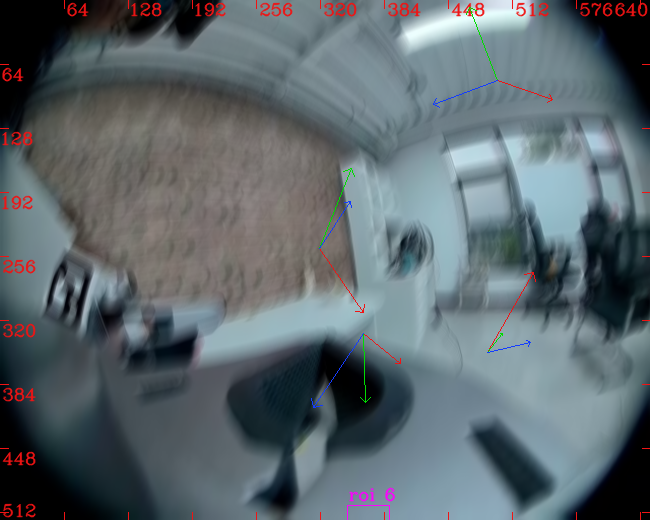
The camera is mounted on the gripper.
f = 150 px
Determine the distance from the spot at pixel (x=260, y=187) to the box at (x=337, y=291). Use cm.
85.3 centimeters.

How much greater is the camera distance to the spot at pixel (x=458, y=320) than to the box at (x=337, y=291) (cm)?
63.8 centimeters.

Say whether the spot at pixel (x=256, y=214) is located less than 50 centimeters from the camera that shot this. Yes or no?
No.

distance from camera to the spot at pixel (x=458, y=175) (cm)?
170.7 centimeters.

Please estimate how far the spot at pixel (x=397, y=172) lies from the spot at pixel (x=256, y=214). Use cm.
233.4 centimeters.

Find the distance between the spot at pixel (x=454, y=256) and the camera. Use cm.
179.9 centimeters.

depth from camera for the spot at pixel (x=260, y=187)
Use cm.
94.7 centimeters.

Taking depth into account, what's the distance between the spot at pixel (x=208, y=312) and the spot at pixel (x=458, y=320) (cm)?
224.9 centimeters.

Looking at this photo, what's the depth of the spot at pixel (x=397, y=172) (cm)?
215.9 centimeters.

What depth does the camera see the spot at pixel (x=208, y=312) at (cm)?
12.6 centimeters.

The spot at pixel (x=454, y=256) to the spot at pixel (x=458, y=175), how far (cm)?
124.9 centimeters.

